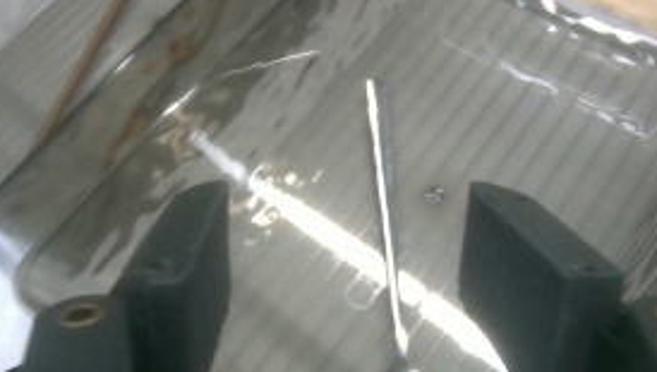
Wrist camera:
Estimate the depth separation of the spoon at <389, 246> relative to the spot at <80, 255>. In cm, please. approx. 5.4cm
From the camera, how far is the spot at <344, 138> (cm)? approx. 25.0cm
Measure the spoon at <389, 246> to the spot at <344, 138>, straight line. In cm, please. approx. 5.7cm
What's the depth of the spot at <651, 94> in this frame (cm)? approx. 24.5cm
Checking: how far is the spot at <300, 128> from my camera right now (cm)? approx. 25.4cm
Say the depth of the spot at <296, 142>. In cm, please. approx. 25.1cm
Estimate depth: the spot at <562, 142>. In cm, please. approx. 24.0cm
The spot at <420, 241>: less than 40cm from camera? yes
